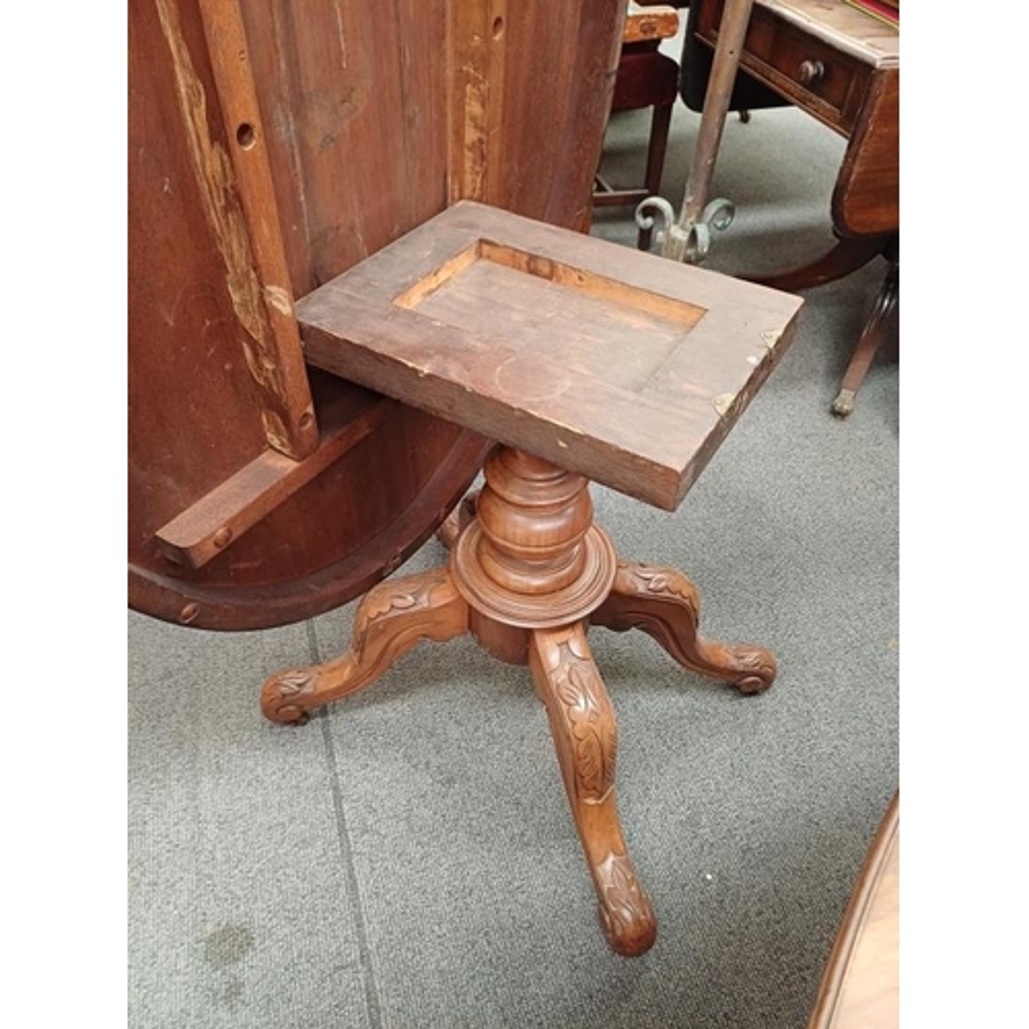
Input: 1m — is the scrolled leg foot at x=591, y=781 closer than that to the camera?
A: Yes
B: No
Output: B: No
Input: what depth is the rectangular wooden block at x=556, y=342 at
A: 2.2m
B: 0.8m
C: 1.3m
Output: C: 1.3m
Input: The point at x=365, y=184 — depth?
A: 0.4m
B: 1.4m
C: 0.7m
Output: B: 1.4m
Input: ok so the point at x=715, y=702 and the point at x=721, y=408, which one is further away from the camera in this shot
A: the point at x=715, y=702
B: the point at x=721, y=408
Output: A: the point at x=715, y=702
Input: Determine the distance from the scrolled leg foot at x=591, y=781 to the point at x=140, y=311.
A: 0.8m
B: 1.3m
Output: A: 0.8m
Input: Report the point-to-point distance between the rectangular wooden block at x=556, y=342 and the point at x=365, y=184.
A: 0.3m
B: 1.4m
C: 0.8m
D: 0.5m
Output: A: 0.3m
